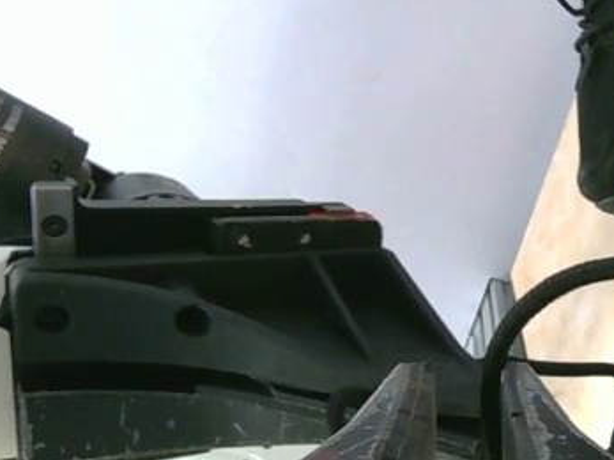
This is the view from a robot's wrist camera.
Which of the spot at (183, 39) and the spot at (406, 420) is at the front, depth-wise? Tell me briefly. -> The spot at (406, 420).
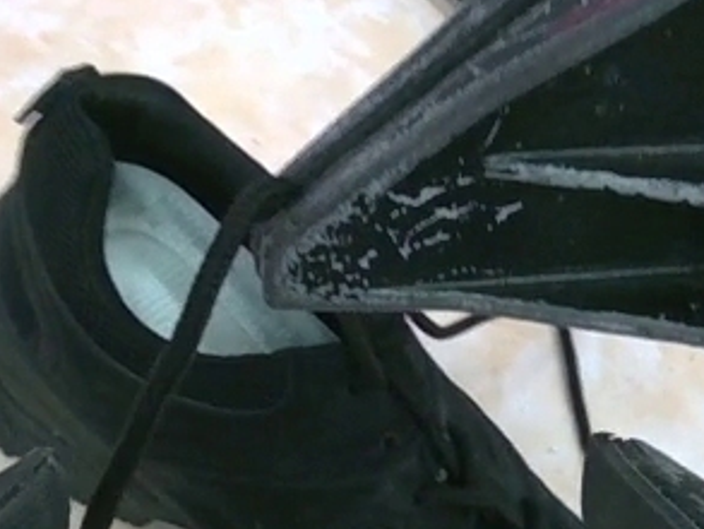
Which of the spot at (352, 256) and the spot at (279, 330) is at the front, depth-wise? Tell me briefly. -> The spot at (352, 256).
